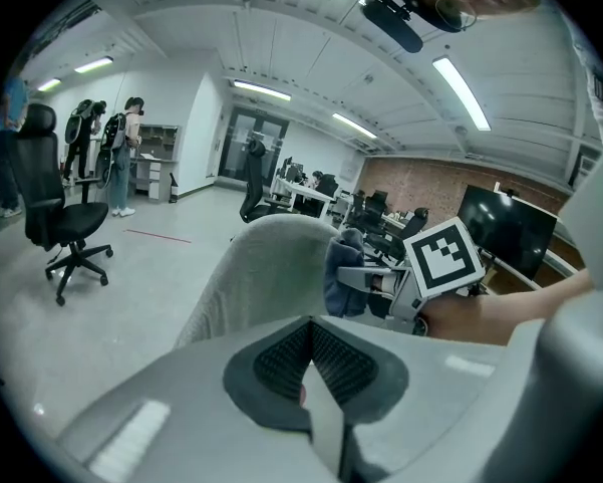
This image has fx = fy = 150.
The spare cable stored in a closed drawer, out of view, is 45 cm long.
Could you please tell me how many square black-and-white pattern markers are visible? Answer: One.
The spot at (337, 296) is how far from the camera, in m? Leave out the unit. Answer: 0.24
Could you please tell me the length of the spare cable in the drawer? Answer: The spare cable is 45 cm long.
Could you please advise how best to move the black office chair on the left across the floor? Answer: Roll it gently on its casters.
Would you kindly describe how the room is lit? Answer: The room is lit by bright, elongated light fixtures on the ceiling.
